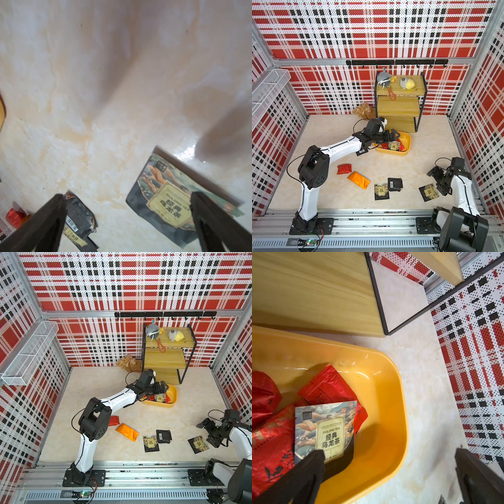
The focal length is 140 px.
Operator: Give the lateral move that would center the gripper on the pictured label @ [327, 432]. Use a full sentence.
Robot: The left/right displacement of the pictured label @ [327, 432] relative to the tool tip is 7.5 centimeters to the left.
Operator: By how much should the gripper move forward to bring its tips level with the pictured label @ [327, 432]? Use a full sentence.
Robot: In the gripper's forward direction, the gap from the tips to the pictured label @ [327, 432] measures 6.3 centimeters.
